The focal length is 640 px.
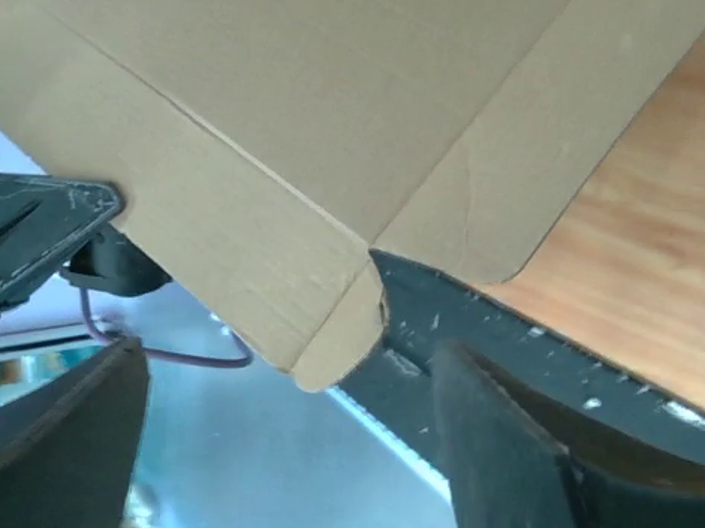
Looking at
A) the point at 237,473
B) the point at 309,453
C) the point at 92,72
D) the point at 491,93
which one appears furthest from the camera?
the point at 237,473

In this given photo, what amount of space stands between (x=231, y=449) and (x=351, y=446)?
0.205m

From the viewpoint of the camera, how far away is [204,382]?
665 mm

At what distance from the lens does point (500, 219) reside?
23.8 cm

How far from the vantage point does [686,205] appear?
0.910 feet

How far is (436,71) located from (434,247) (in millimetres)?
70

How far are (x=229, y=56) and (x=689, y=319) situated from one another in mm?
223

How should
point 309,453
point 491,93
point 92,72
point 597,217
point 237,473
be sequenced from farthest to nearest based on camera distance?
1. point 237,473
2. point 309,453
3. point 597,217
4. point 92,72
5. point 491,93

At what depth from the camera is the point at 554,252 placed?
12.90 inches

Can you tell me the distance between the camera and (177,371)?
72.3 centimetres

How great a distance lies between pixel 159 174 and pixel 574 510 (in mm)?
219

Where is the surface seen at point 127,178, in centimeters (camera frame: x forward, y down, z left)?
(27.1, -3.7, 9.7)

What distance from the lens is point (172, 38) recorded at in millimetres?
282

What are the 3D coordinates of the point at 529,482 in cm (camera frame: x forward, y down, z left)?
(11.0, 3.7, -2.9)

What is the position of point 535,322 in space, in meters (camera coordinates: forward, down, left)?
(0.342, 0.030, -0.093)

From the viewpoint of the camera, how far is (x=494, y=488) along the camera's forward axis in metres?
0.122

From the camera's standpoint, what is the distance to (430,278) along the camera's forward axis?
39.5cm

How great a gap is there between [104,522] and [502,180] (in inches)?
6.94

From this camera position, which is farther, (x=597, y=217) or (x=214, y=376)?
(x=214, y=376)

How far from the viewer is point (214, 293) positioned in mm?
251

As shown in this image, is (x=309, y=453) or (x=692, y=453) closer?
(x=692, y=453)

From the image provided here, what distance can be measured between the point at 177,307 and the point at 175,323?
0.063 feet

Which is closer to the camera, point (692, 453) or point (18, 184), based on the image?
point (692, 453)
